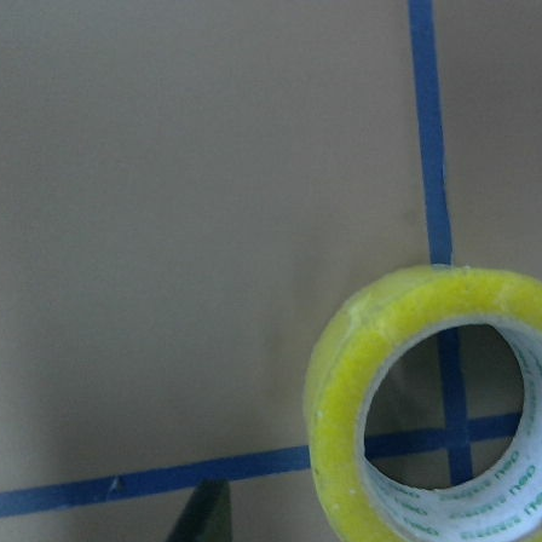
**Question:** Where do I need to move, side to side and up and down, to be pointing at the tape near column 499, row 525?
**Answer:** Right 41 millimetres; down 34 millimetres.

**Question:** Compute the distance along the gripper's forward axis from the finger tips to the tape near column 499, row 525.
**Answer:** 45 millimetres.

